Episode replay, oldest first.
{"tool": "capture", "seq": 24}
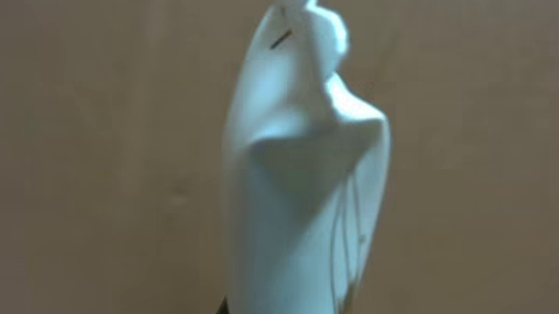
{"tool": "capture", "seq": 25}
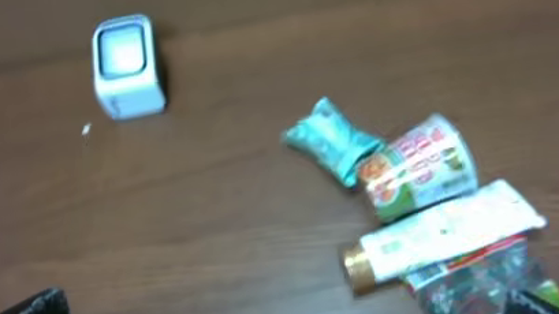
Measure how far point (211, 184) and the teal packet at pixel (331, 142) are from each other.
About 16.6 centimeters
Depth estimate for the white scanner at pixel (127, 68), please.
About 63.0 centimeters
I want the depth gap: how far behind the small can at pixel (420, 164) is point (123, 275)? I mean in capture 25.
About 7.5 centimeters
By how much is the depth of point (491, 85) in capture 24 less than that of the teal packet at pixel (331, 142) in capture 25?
26.4 centimeters
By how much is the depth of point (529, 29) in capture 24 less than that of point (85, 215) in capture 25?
32.6 centimeters
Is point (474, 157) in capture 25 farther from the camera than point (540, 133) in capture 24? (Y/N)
Y
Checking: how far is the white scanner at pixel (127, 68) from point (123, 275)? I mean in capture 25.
About 28.5 centimeters
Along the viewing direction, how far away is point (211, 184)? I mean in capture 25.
About 58.1 centimeters
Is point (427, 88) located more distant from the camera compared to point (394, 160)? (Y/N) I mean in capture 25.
Y
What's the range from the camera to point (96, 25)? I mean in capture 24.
About 27.5 centimeters
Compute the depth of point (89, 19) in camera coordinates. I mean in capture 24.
About 27.4 centimeters
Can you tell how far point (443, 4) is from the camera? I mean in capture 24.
About 26.0 centimeters
